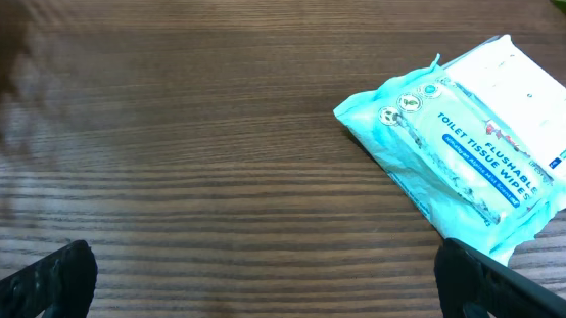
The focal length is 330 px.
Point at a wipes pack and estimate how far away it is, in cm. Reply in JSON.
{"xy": [485, 191], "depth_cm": 17.5}
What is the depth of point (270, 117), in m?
0.233
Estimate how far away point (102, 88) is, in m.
0.236
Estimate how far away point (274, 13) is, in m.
0.285
